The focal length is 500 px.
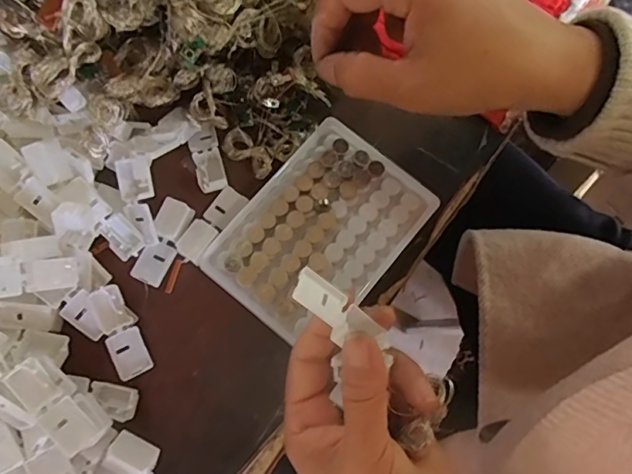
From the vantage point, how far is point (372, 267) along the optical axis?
31.3 cm

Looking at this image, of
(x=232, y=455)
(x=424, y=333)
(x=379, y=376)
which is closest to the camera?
(x=379, y=376)

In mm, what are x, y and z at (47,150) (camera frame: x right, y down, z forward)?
(-151, -49, 280)

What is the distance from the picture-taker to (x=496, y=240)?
428 mm

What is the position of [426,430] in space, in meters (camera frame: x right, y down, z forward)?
(0.052, 0.092, 0.236)

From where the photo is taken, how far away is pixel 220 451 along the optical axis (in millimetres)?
291

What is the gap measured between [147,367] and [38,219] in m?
0.108

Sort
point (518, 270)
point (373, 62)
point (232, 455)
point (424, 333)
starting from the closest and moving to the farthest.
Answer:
point (373, 62) → point (232, 455) → point (518, 270) → point (424, 333)

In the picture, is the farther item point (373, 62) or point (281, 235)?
point (281, 235)

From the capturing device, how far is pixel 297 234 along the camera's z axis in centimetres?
31.0

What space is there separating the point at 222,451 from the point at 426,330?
785mm

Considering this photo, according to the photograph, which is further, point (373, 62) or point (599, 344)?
point (599, 344)

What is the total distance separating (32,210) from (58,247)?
0.029 meters

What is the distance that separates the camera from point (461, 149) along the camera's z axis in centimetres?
33.8

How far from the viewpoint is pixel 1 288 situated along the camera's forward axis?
0.859 ft

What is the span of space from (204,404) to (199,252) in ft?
0.298

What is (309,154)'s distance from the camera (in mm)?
330

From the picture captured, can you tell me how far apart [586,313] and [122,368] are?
33.6 cm

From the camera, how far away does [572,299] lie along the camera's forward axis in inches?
15.51

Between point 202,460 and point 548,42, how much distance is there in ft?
0.942

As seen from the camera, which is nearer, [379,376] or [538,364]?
[379,376]

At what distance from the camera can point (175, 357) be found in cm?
30.4

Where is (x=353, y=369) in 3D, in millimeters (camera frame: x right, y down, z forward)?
(17, 60, 225)
